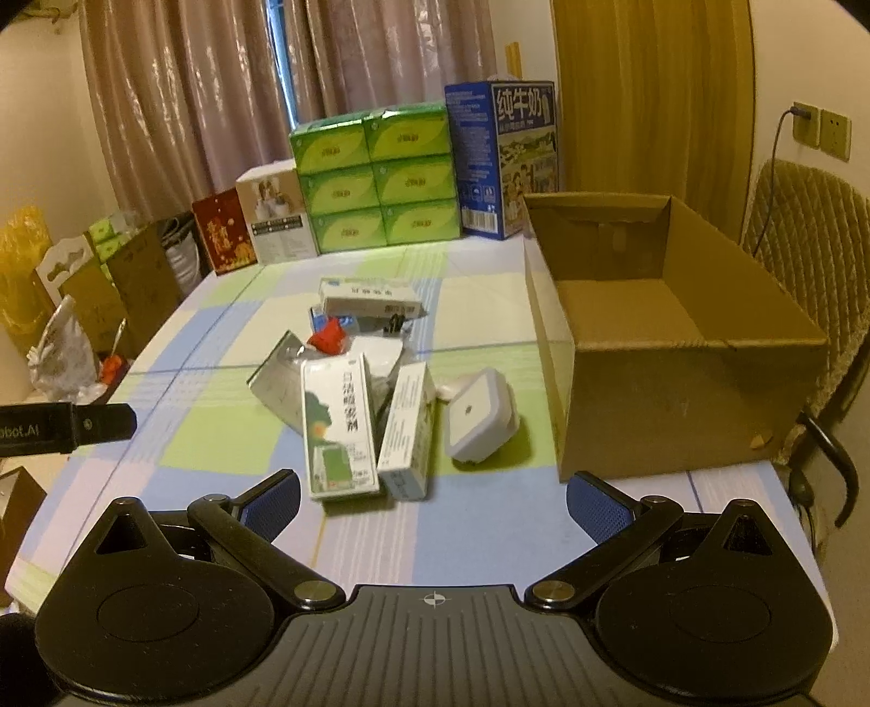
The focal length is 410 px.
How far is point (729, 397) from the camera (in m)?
0.232
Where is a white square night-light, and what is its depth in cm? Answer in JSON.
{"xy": [479, 416], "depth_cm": 30.8}
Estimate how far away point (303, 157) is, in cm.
58.2
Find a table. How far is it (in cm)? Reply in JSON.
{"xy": [490, 533], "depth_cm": 28.2}
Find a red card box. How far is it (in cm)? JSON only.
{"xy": [226, 237], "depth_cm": 67.0}
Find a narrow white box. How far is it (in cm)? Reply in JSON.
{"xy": [405, 430], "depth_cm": 32.5}
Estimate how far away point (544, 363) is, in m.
0.375
